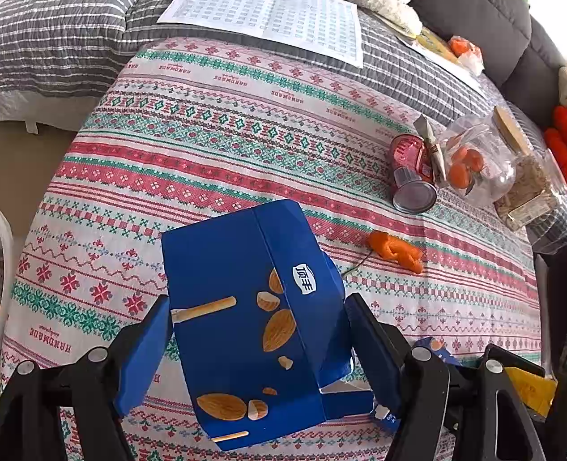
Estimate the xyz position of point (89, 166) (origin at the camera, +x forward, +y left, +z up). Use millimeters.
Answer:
(195, 170, 57)

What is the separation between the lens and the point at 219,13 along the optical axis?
0.283m

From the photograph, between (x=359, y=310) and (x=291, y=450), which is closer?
(x=359, y=310)

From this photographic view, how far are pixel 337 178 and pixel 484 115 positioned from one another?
0.420 m

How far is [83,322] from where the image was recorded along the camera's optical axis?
5.86 inches

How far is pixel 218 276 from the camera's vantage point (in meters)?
0.113

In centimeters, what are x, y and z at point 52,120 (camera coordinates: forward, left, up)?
(41.7, 51.0, 24.9)

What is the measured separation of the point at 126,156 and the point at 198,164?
67mm

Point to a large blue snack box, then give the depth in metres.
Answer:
(252,317), 0.104 metres

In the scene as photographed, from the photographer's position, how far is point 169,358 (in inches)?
6.40

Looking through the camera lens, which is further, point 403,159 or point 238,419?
point 403,159

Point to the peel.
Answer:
(394, 250)

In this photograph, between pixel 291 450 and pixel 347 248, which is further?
pixel 347 248

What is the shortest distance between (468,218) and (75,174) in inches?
18.35

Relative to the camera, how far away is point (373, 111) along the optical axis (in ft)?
1.096

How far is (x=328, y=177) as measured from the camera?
0.268 metres

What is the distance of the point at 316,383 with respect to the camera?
91 mm

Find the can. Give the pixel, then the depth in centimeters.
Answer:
[410,174], 25.5 centimeters

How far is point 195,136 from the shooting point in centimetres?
23.8

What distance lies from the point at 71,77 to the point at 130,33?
163 millimetres
